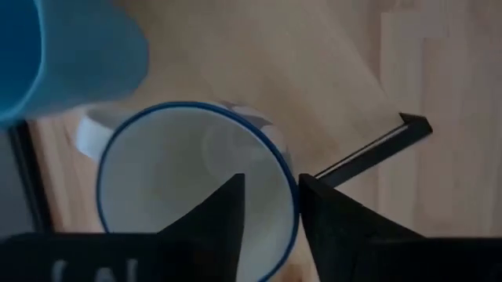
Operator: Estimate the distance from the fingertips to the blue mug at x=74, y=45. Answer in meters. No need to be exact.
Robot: 0.12 m from the fingertips.
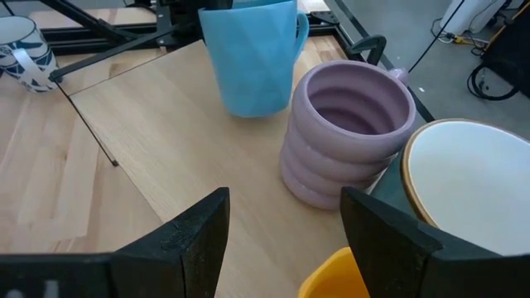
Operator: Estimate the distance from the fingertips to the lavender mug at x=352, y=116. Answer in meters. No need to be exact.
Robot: 0.15 m from the fingertips.
